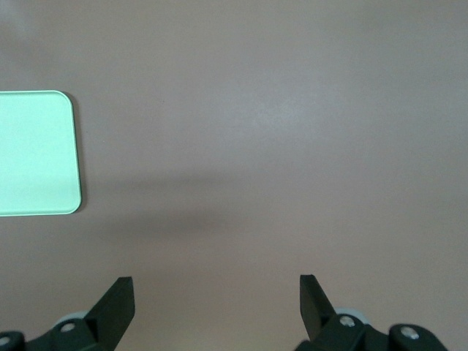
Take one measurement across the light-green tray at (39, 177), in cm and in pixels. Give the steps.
Physical size ≈ 26.8 cm
Edges: (40, 91), (40, 214)
Apparent size = 214 - 91 = 123 px
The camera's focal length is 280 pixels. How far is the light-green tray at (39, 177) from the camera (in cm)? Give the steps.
Distance from the camera = focal length · physical size / apparent size = 280 · 26.8 / 123 = 61.0 cm
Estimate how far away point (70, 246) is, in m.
0.640
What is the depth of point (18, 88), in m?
0.591
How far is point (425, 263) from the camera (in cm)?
66.3
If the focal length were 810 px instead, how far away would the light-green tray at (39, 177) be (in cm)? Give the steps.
Distance from the camera = focal length · physical size / apparent size = 810 · 26.8 / 123 = 176.5 cm
